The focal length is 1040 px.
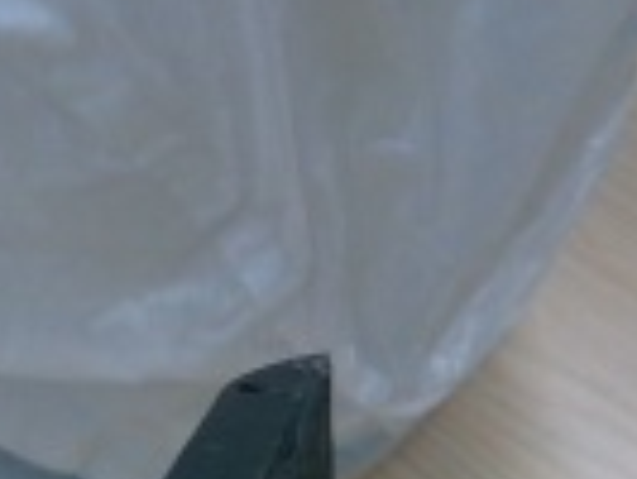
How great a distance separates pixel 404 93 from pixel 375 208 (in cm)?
2.6

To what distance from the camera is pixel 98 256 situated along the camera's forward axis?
0.214 metres

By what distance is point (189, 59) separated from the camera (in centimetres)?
19.7

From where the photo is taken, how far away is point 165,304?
8.68 inches

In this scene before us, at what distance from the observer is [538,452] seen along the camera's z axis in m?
0.327

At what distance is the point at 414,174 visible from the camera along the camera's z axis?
0.223 metres

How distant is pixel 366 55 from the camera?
8.17 inches

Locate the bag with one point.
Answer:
(107, 98)

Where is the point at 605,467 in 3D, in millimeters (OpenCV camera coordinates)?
(93, 73, 322)

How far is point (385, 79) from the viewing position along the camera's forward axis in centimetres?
21.2

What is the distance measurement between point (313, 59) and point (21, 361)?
0.085 metres

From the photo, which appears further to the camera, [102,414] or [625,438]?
[625,438]

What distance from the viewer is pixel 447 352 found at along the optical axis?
0.781 ft

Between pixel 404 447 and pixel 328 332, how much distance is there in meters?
0.110

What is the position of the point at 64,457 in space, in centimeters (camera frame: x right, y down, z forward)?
(-6.0, 5.3, 25.8)

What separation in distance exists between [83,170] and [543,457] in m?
0.187
